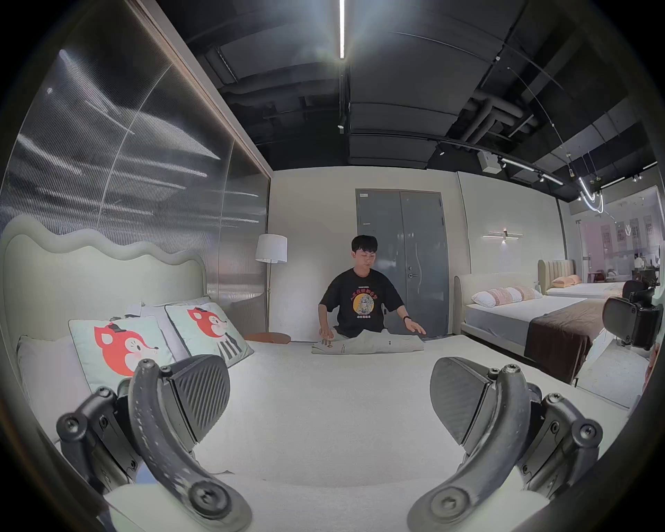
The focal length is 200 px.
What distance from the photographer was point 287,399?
23.89 inches

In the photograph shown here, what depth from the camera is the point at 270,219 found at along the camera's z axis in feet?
9.700

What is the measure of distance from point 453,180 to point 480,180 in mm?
663

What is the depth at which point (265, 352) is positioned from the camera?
1.072m

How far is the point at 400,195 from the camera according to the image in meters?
2.875

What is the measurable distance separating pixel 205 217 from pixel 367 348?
64.34 inches

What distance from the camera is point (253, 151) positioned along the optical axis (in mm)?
2211

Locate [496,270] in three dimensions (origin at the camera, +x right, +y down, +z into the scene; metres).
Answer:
(2.855, 0.078, 2.667)

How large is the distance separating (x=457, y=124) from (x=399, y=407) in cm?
417.0

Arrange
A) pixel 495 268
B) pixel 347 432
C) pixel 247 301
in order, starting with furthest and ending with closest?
pixel 495 268
pixel 247 301
pixel 347 432

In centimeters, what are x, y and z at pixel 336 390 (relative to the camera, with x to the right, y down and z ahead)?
(1.4, 49.5, 67.9)

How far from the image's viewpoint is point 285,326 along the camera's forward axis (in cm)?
275.1

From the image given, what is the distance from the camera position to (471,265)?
2.715m

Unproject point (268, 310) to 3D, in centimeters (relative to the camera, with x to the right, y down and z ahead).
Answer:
(-96.3, 66.9, 280.2)

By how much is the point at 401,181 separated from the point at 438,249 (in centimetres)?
123.3

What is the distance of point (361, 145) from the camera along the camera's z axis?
96.16 inches

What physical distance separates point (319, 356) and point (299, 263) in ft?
6.353

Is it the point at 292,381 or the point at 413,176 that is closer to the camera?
the point at 292,381

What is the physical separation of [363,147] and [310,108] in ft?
3.903

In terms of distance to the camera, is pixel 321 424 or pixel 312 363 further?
pixel 312 363

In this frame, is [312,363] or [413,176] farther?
[413,176]

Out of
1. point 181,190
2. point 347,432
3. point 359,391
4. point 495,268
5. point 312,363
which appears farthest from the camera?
point 495,268

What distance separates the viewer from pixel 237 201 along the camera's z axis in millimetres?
2020
